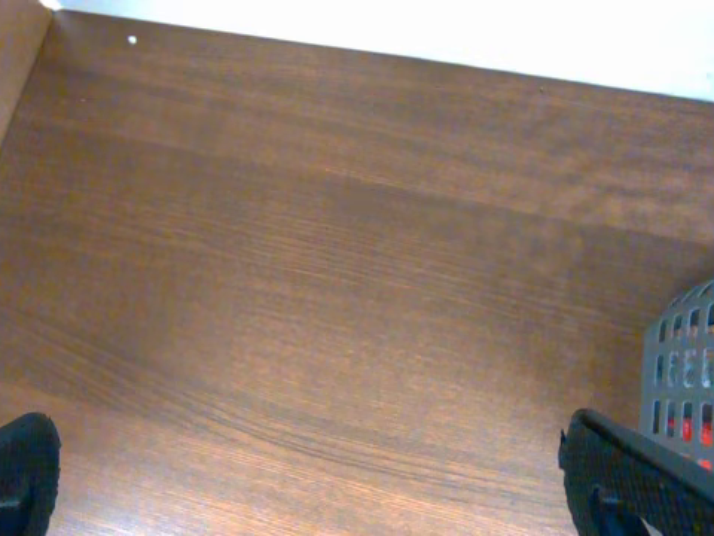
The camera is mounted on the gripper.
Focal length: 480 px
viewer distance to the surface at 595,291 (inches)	18
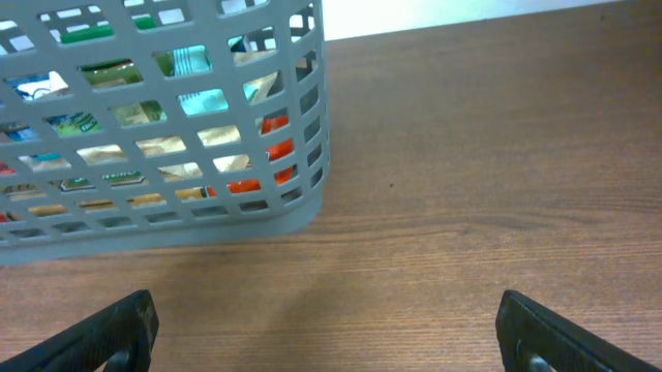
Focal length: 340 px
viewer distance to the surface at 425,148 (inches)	13
